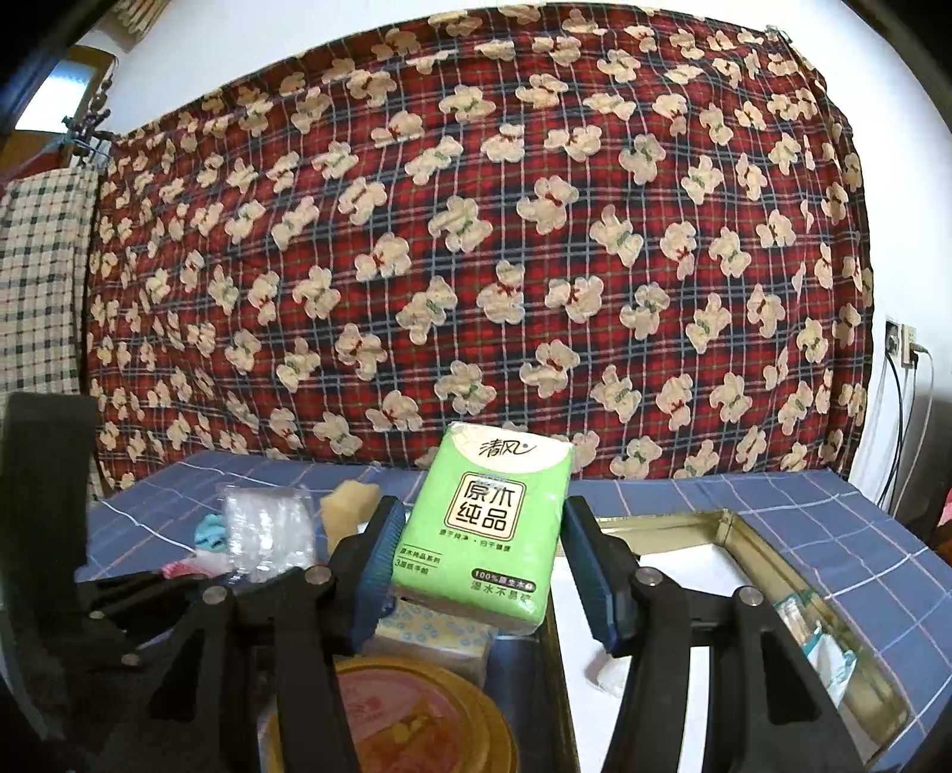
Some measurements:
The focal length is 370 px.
Question: How wide is the green tissue pack @ <485, 524>, for grasping purposes?
(A) 85 mm (B) 46 mm
Answer: (B)

Question: Find the depth of the red bear-print blanket @ <476, 238>.
(A) 192 mm (B) 404 mm (C) 847 mm
Answer: (B)

Question: Would you say the gold tin box @ <752, 559> or the round gold tin lid @ <411, 714> is farther from the camera?
(A) the round gold tin lid (B) the gold tin box
Answer: (B)

Question: How much is the distance from the red bear-print blanket @ <476, 238> to the green tissue pack @ <485, 524>?
(A) 382 mm (B) 577 mm (C) 870 mm
Answer: (A)

